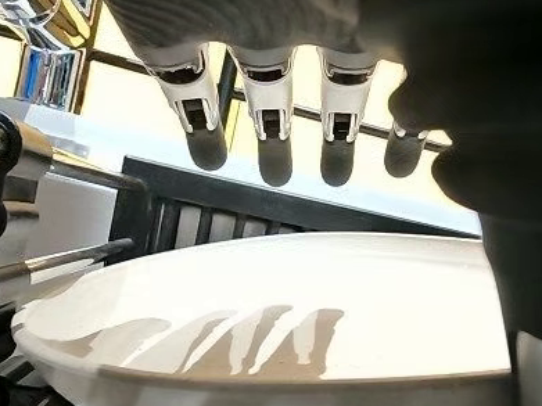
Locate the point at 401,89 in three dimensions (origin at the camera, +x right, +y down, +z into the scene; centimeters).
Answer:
(1.9, -1.7, 6.6)

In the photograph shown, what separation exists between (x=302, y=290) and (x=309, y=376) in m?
0.16

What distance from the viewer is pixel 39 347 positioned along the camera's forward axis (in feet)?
0.34

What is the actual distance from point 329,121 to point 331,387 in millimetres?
121

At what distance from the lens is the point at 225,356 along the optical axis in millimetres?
161

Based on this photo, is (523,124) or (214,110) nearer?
(523,124)

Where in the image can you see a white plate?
(295, 342)

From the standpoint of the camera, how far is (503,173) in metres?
0.06

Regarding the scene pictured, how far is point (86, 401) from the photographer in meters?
0.09

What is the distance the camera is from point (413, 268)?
24.2 cm

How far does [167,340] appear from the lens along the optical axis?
17.0 centimetres

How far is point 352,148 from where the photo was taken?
0.18 meters

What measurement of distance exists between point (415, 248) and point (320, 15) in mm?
202

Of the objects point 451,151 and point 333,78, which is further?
point 333,78

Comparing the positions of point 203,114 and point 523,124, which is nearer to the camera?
point 523,124

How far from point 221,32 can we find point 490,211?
0.201 feet

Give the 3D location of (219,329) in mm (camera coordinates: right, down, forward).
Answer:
(-23, 56, 189)

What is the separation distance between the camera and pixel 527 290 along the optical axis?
0.06 meters
